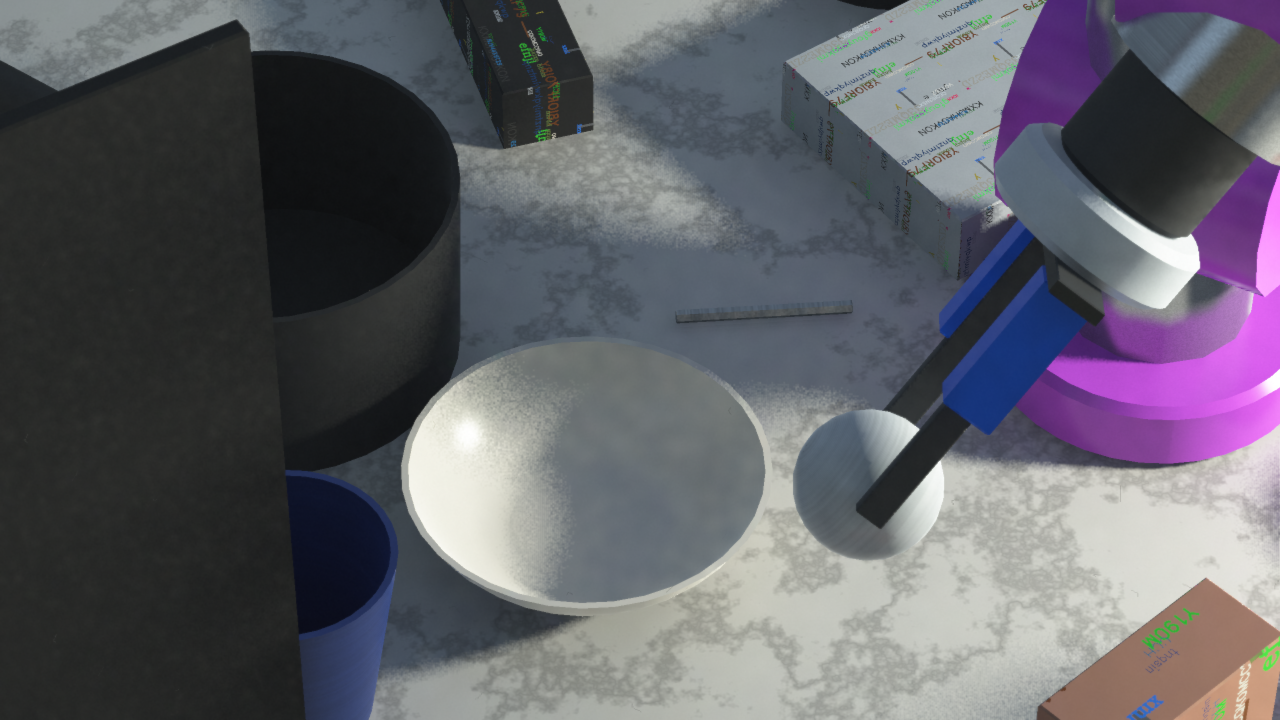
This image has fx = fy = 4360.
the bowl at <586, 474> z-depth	1.86 m.
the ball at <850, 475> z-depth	1.56 m.
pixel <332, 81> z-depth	1.92 m.
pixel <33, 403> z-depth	1.40 m.
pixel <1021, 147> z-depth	1.53 m.
